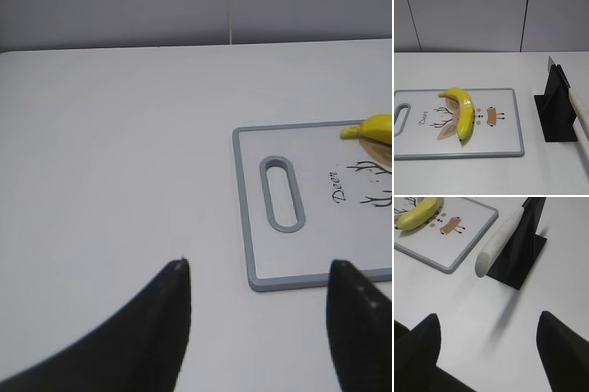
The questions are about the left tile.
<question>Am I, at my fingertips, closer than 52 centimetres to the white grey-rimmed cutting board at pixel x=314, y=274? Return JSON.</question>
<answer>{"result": true}</answer>
